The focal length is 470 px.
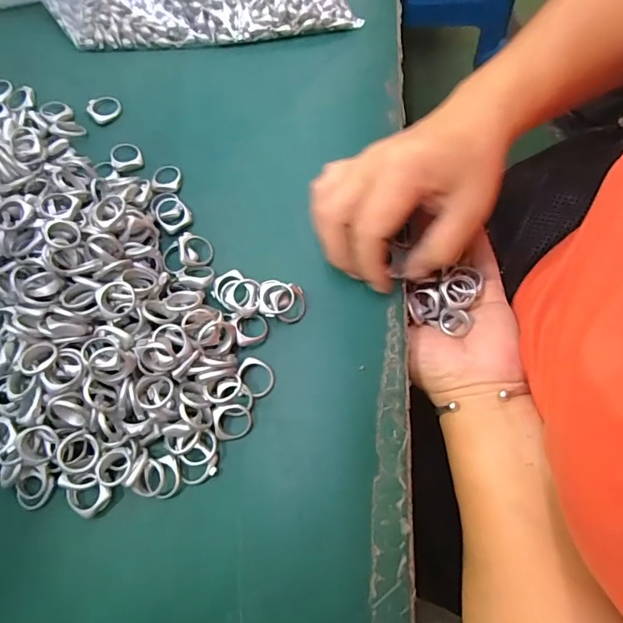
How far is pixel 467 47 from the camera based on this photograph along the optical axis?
117.0 cm

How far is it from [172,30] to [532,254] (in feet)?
1.059

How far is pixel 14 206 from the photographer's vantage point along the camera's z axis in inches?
11.70

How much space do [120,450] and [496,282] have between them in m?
0.256

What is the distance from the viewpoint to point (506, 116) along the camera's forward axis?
0.264 meters

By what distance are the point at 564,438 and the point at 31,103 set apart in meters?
0.417

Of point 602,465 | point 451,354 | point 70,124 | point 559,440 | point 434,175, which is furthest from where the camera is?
point 70,124

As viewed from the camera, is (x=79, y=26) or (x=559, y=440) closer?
(x=559, y=440)

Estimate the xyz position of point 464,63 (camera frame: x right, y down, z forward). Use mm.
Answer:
(386, -623, 1191)

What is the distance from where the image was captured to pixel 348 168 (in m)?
0.284

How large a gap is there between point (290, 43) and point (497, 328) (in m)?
0.266

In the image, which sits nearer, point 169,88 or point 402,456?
point 402,456

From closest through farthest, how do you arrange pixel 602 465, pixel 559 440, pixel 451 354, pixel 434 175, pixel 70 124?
pixel 602 465 < pixel 559 440 < pixel 434 175 < pixel 451 354 < pixel 70 124

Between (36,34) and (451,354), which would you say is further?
(36,34)

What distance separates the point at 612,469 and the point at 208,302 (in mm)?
227

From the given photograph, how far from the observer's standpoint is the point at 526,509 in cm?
24.5

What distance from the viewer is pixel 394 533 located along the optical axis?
0.837ft

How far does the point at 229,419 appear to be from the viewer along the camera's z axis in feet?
0.907

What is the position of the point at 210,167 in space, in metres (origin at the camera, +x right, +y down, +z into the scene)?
(-0.071, -0.102, 0.335)

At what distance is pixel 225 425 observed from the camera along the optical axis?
0.276 metres

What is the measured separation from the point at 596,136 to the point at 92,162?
0.384 metres

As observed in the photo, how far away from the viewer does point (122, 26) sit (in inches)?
14.46

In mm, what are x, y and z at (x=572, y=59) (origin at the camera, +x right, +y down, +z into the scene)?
(148, -142, 268)
